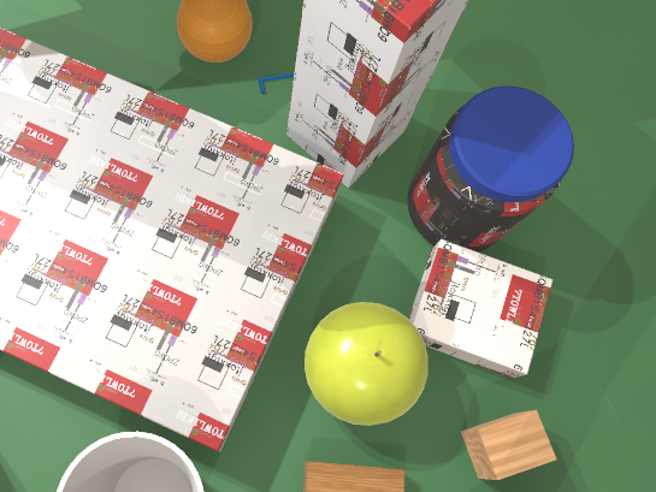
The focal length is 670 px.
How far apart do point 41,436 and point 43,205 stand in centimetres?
16.3

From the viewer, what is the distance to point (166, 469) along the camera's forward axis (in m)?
0.453

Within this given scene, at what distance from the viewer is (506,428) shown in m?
0.457

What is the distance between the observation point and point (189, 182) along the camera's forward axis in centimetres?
46.8

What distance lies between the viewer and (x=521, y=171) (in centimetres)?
42.6

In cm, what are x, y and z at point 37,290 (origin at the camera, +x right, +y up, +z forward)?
(-19.4, -3.0, 43.2)

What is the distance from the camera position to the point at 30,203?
0.449 meters

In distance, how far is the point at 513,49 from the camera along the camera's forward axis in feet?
1.951

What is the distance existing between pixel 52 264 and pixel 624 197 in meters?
0.443

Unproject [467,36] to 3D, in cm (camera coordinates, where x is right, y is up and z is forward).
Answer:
(11.7, 17.8, 59.4)

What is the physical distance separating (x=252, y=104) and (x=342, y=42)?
0.172 meters

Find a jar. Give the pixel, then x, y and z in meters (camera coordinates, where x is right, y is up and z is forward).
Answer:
(490,167), at (0.098, 0.048, 0.424)

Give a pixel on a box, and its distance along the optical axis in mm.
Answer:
[86,229], 449 mm

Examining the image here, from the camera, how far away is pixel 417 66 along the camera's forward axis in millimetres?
421

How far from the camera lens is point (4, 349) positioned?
418 mm
